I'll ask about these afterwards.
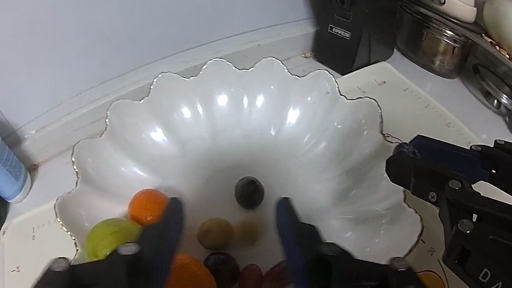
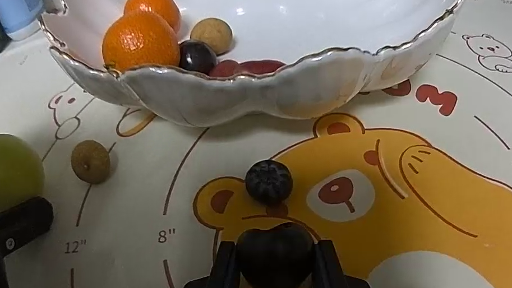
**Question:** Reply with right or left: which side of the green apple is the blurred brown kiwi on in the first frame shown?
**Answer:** right

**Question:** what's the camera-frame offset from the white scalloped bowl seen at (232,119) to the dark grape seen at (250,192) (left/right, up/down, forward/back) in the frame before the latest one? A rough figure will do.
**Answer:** right by 14 millimetres, then down by 67 millimetres, then back by 71 millimetres

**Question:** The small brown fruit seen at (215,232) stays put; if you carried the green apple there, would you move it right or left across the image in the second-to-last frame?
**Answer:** right

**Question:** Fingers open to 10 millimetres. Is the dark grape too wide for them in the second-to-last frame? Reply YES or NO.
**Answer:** YES

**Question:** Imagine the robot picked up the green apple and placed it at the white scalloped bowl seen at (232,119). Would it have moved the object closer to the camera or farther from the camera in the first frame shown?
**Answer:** farther

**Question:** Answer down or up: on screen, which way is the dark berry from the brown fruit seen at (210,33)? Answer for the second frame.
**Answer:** down

